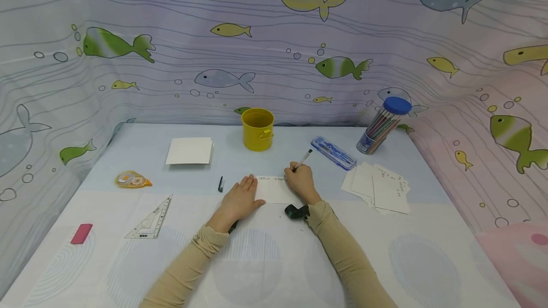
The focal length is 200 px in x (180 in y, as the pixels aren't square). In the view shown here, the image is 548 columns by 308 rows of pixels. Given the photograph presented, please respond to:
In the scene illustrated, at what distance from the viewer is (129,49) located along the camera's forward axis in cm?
47.9

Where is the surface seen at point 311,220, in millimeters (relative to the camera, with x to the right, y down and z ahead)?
(79, 174, 468)

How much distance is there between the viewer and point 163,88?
0.570m

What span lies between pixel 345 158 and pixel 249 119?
31.9 cm

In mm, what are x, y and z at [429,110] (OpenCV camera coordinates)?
(510, -162, 674)

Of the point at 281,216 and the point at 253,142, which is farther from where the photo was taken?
the point at 253,142

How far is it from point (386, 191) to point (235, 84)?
55.3cm

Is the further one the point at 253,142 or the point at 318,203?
the point at 253,142

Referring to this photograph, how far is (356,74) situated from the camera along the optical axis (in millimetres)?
615

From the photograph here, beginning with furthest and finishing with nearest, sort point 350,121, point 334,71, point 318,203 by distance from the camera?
1. point 350,121
2. point 334,71
3. point 318,203

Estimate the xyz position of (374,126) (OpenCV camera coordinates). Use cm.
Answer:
(27.9, -8.8, 58.2)

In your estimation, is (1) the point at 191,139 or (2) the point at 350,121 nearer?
(1) the point at 191,139

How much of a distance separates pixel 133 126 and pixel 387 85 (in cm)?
85.5

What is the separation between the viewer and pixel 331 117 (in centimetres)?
76.7

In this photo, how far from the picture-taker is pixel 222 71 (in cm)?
55.0

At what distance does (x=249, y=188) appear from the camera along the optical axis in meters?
0.509

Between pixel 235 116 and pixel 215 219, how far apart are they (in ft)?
1.367

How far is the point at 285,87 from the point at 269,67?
85mm

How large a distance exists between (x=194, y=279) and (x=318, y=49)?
63.4 cm

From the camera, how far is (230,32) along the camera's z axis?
18.19 inches

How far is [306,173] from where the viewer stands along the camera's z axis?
0.523m

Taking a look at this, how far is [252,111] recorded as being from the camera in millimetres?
580

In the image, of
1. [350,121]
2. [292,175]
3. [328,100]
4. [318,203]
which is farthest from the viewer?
[350,121]
